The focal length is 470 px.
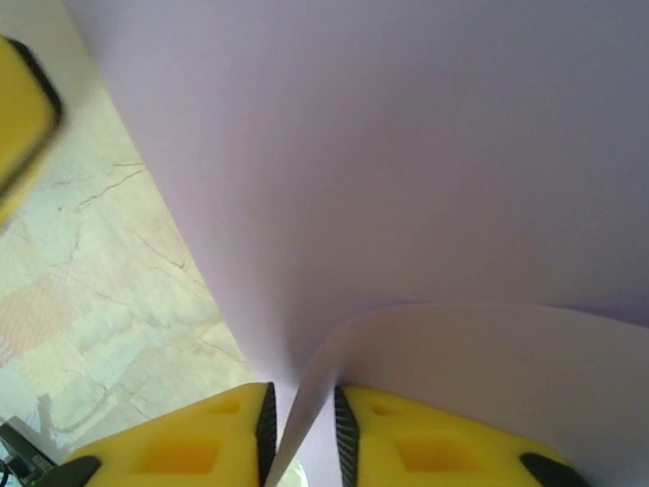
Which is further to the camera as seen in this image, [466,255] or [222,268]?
[222,268]

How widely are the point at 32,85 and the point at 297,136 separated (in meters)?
0.038

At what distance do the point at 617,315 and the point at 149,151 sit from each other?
8.1 cm

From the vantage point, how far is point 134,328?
13.6 cm

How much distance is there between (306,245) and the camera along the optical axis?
0.253 feet

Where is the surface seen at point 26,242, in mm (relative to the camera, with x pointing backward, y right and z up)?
(-153, -102, 0)

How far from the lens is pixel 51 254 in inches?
5.74

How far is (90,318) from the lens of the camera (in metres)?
0.153

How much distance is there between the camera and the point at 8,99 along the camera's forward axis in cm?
5.9

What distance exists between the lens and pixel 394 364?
3.11 inches

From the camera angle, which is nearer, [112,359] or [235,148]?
[235,148]

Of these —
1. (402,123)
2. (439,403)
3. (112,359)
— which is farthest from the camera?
(112,359)

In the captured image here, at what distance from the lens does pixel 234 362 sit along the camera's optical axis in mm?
112

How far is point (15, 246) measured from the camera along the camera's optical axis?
16.1 centimetres

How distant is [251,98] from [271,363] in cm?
5.8

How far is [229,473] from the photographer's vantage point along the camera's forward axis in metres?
0.060

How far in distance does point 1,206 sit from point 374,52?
63mm

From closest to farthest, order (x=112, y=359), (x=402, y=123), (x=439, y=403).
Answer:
(x=402, y=123), (x=439, y=403), (x=112, y=359)

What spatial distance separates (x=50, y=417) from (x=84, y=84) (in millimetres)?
260

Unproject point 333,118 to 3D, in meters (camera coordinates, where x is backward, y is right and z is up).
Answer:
(-0.063, 0.001, 0.017)

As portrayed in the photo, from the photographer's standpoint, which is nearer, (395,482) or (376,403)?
(395,482)

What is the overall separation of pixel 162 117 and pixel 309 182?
0.032 metres

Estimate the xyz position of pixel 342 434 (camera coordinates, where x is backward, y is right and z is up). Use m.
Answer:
(-0.085, 0.003, -0.034)
